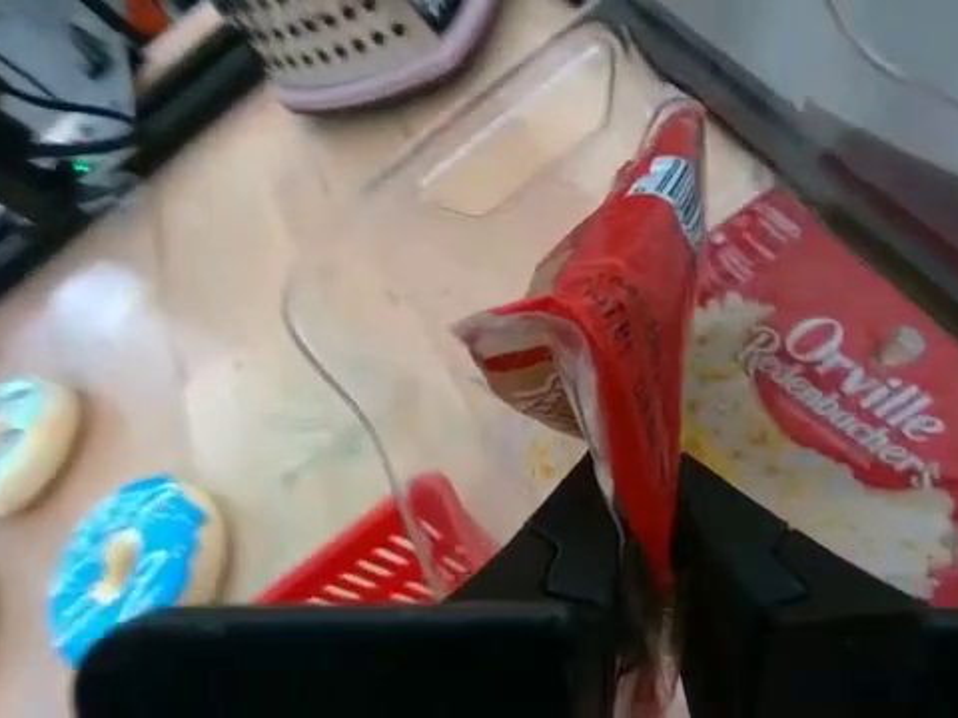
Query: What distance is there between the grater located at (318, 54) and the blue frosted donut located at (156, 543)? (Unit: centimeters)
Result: 26.8 centimetres.
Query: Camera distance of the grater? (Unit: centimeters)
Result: 36.1 centimetres.
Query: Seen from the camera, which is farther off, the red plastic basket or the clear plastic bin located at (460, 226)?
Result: The clear plastic bin.
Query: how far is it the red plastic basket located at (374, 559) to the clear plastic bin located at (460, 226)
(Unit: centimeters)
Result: 17.6 centimetres.
